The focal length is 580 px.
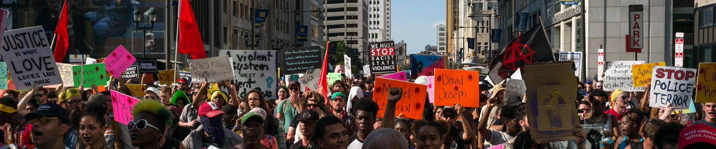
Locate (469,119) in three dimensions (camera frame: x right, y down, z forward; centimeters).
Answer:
(144, 58, 746)

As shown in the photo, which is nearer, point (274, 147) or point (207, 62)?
point (274, 147)

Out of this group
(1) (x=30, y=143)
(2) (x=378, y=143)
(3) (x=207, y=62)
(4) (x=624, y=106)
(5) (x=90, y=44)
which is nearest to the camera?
(2) (x=378, y=143)

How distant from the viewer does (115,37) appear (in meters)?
32.0

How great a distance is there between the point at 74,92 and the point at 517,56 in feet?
23.1

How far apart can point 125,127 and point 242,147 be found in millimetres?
1309

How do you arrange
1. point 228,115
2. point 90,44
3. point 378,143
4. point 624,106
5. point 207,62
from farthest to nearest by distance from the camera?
point 90,44 > point 207,62 > point 624,106 > point 228,115 > point 378,143

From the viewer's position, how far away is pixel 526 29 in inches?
1757

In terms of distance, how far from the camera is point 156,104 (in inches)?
167

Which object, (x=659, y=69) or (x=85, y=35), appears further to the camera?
(x=85, y=35)

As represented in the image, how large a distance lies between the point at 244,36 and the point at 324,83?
2610 centimetres

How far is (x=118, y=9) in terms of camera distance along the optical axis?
32188 mm

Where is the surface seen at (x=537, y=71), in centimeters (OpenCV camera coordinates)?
(141, -2, 452)

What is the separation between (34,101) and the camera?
23.8 ft

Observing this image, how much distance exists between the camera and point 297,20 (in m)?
74.9

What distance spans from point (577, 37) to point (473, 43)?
32.5 metres

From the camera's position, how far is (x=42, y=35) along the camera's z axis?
8.78 meters

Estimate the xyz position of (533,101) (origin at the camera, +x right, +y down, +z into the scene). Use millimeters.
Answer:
(1391, 210, 4555)

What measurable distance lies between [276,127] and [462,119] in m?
2.19

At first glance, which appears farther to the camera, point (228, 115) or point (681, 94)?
point (681, 94)

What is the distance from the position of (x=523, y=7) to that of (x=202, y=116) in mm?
44461

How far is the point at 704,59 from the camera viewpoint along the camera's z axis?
3028cm

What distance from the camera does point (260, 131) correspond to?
16.9 feet
